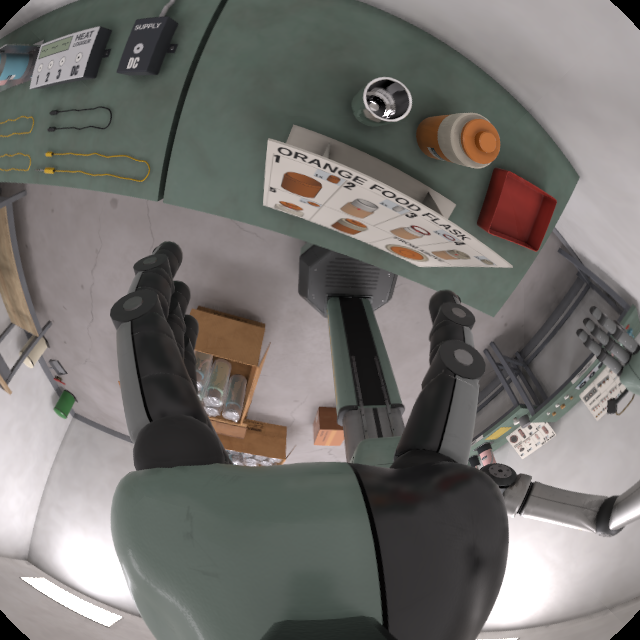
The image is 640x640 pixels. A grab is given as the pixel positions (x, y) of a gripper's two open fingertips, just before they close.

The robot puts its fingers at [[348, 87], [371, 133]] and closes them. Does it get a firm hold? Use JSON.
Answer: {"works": false, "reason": "slips"}

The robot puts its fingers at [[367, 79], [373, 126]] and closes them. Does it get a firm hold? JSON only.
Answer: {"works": true}

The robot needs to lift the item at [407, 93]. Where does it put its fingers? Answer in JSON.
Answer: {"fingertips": [[355, 92], [379, 126]]}

